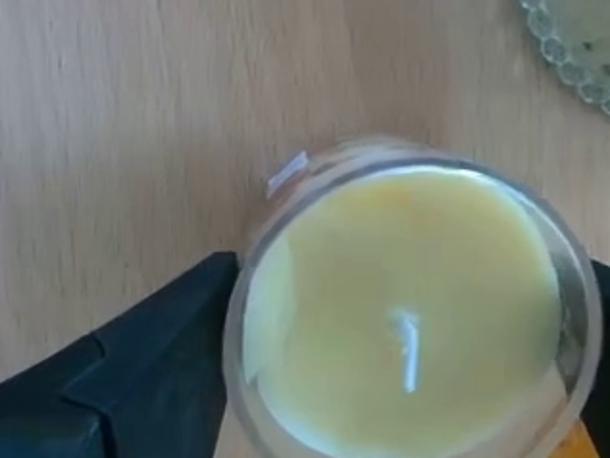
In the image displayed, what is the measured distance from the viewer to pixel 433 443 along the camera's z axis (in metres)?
0.096

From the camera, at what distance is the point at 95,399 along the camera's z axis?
63 mm

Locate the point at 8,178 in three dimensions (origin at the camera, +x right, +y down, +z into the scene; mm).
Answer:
(-55, -10, 119)

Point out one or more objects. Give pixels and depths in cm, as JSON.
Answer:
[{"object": "low round yellow holder", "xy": [406, 326], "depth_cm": 9.2}]

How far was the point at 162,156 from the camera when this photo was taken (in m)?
0.119

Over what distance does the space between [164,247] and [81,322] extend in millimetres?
22

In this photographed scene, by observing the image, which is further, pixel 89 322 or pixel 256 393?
pixel 89 322

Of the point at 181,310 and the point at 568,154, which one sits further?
the point at 568,154

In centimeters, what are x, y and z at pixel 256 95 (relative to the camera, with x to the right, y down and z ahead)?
(-0.9, -2.5, 11.7)

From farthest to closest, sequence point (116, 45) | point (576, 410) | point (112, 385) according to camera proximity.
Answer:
point (116, 45)
point (576, 410)
point (112, 385)

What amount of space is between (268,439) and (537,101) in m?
0.080

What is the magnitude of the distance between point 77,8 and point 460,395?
3.64 inches

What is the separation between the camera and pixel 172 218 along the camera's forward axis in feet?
0.399

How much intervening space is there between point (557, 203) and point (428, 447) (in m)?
0.058

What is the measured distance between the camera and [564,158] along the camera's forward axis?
0.122 m

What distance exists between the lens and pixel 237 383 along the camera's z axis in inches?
3.55

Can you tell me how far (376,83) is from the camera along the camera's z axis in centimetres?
11.7

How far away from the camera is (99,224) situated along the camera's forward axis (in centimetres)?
12.1
